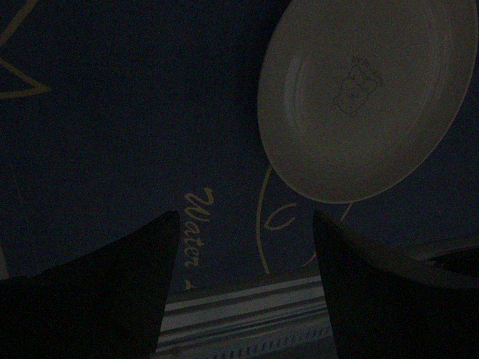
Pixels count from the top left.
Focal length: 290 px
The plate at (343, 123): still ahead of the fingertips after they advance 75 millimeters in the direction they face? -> Yes.
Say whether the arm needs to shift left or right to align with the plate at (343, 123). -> Right, no doubt.
